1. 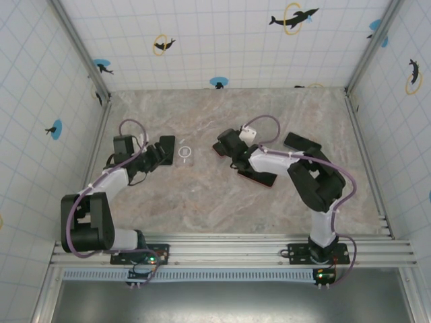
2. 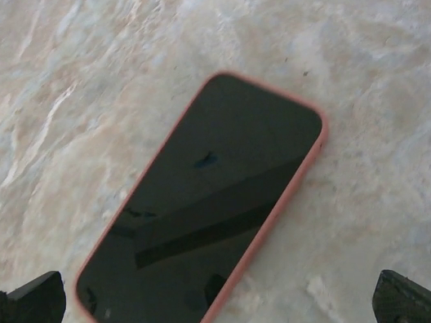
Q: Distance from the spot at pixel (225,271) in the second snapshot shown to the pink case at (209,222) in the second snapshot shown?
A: Around 23 mm, point to point.
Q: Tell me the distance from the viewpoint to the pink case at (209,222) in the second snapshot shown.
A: About 151 mm from the camera.
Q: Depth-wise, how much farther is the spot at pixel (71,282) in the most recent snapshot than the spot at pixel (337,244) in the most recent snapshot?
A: The spot at pixel (71,282) in the most recent snapshot is 45 mm farther back.
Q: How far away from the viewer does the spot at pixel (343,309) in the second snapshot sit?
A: Estimated at 129 mm.
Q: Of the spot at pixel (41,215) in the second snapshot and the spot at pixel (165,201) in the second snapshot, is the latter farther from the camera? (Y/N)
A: N
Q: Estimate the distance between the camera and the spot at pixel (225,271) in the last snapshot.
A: Looks like 142 mm.
